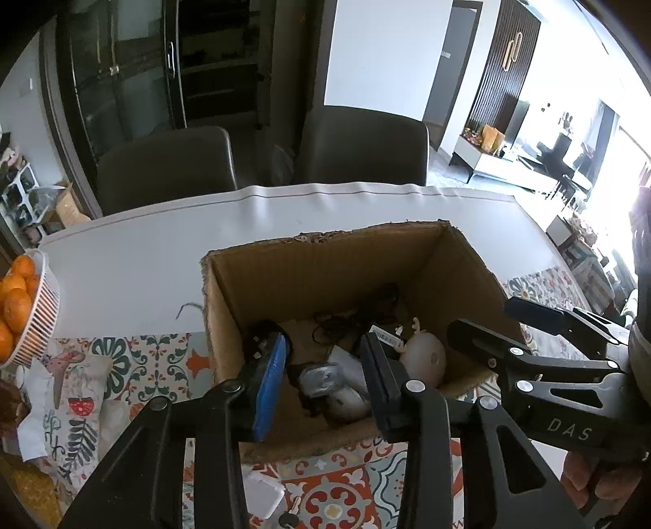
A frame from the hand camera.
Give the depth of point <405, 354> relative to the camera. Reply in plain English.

Point <405, 354> lies at roughly 0.25 m from the camera.

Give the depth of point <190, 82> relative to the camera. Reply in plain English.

Point <190, 82> lies at roughly 1.97 m from the camera.

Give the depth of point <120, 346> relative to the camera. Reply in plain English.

Point <120, 346> lies at roughly 0.26 m from the camera.

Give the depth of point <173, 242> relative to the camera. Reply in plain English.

Point <173, 242> lies at roughly 0.38 m from the camera.

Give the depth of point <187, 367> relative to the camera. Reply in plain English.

Point <187, 367> lies at roughly 0.26 m from the camera.

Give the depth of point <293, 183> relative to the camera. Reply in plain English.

Point <293, 183> lies at roughly 0.72 m from the camera.

